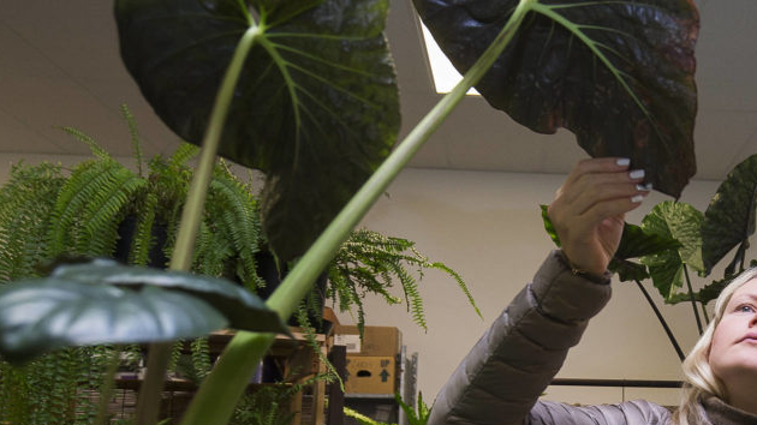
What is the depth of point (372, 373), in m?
4.71
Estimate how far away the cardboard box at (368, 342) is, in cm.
482.4
